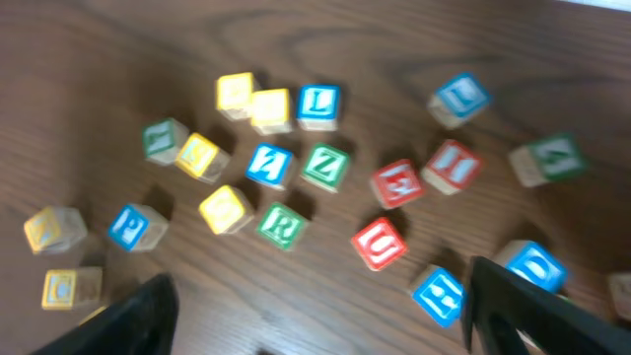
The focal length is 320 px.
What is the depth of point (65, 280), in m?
0.273
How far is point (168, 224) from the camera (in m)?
0.299
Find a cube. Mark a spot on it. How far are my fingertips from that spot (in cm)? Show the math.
Where the fingertips would meet: at (311, 293), depth ≈ 9.5 cm
Cube: at (55, 230), depth ≈ 28.4 cm
Ahead = object depth - fingertip depth = 28.4 - 9.5 = 18.9 cm
Right of the fingertips ≈ -23.0 cm
Down from the fingertips ≈ 1.4 cm
Straight-line distance = √(ahead² + right² + down²) = √(18.9² + (-23.0)² + 1.4²) = 29.8 cm
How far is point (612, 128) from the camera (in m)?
0.258
